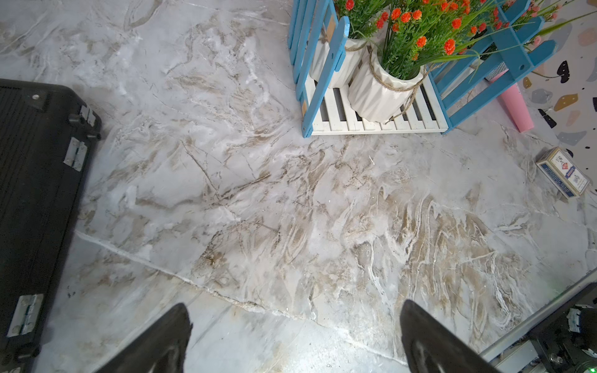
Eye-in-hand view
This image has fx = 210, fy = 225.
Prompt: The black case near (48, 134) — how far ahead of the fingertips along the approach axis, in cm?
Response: 16cm

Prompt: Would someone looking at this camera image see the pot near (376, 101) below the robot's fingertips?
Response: no

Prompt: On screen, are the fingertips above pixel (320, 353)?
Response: yes

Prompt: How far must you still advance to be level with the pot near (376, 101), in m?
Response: 0.28m

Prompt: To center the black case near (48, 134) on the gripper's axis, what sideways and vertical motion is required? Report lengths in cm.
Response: left by 26cm; up by 4cm

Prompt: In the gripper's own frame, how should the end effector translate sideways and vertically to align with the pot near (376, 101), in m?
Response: right by 0.12m; up by 0.06m

